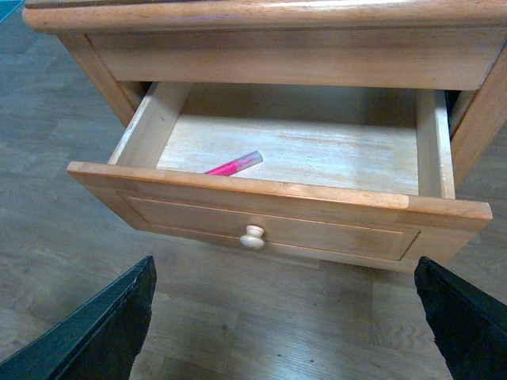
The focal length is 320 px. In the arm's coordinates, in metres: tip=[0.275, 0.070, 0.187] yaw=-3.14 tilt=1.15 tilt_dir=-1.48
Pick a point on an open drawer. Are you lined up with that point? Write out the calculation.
Open drawer: pixel (333, 232)
Where the gripper would land if lowered straight down: below the image
Error right in the image ≈ 0.033 m
Error up in the image ≈ 0.098 m
Image right, in the arm's axes = (cos(yaw), sin(yaw)) = (cos(-3.14), sin(-3.14)) = (-1.000, -0.002)
Image up, in the arm's axes = (-sin(yaw), cos(yaw)) = (0.002, -1.000)
Move = error right × image right + error up × image up = 0.033 × (-1.000, -0.002) + 0.098 × (0.002, -1.000) = (-0.033, -0.098) m
Target = tip + move = (0.275, 0.070) + (-0.033, -0.098) = (0.242, -0.028) m
Length of the move = √((-0.033)² + (-0.098)²) = 0.103 m
Lined up (within 0.02 m)? 0.103 ≥ 0.02, so no
